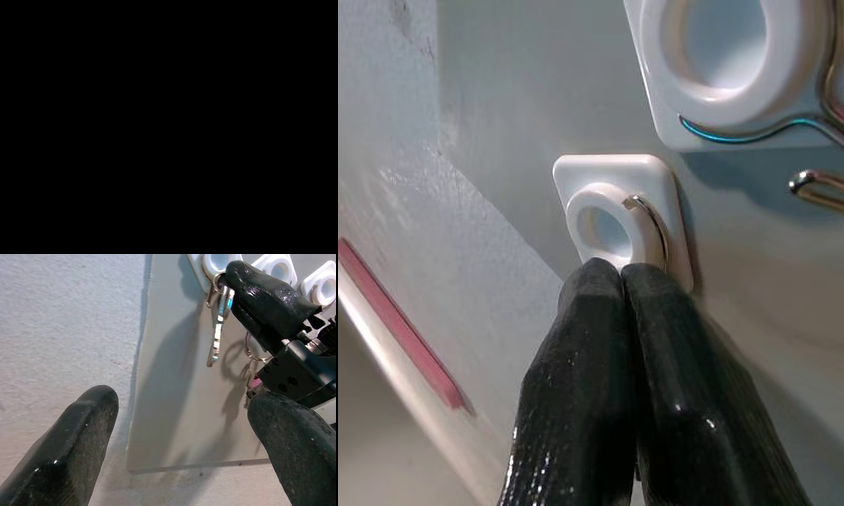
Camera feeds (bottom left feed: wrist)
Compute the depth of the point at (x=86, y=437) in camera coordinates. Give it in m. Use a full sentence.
Relative to the camera, the point at (x=86, y=437) sits at a depth of 0.065 metres.
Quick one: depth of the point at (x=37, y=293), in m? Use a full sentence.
The range from the camera to the point at (x=37, y=293) is 0.143 metres.
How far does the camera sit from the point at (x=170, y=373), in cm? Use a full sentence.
Relative to the camera, the point at (x=170, y=373) sits at a depth of 19.3 centimetres.
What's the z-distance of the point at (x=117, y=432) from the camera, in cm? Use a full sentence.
Looking through the camera, the point at (x=117, y=432) is about 19.8 centimetres away.
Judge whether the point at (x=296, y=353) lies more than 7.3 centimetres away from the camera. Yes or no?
Yes.
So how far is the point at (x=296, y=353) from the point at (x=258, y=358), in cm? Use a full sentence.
distance from the point at (x=296, y=353) to the point at (x=258, y=358) is roughly 8.8 centimetres
